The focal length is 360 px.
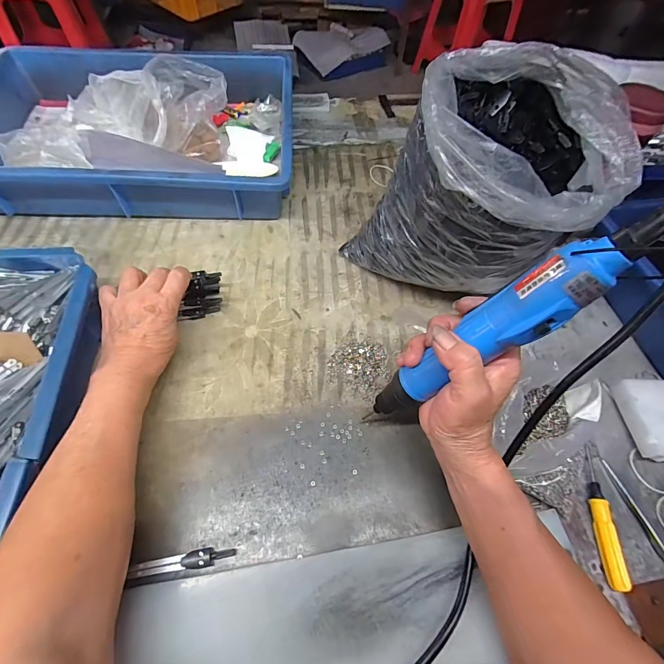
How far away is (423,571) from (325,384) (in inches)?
7.39

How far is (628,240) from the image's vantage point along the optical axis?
18.9 centimetres

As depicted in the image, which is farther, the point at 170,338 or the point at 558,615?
the point at 170,338

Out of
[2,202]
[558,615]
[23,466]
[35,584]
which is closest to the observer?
[35,584]

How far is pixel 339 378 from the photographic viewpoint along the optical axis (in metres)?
0.396

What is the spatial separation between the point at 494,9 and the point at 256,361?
6.225 ft

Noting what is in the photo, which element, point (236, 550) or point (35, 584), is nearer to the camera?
point (35, 584)

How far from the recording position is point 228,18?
1.752 meters

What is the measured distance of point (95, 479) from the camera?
0.253 m

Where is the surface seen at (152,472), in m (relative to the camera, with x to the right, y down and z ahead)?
(-0.166, 0.131, 0.338)

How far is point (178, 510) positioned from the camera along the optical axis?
321 millimetres

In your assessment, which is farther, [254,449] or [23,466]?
[254,449]

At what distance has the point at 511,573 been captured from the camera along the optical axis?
0.828 feet

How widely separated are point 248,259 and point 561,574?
43.3 centimetres

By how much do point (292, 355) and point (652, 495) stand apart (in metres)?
0.373

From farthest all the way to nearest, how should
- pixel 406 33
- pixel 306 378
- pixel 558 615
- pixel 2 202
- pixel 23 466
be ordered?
pixel 406 33
pixel 2 202
pixel 306 378
pixel 23 466
pixel 558 615

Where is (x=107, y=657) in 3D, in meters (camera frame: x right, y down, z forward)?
(-0.129, 0.188, 0.210)

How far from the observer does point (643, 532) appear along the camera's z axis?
0.322 m

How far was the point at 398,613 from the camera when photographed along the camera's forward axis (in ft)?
0.927

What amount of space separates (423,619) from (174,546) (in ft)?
0.685

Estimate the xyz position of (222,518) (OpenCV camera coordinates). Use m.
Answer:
(-0.097, 0.164, 0.320)

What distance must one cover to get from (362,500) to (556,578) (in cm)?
15.2

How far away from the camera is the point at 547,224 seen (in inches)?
11.19
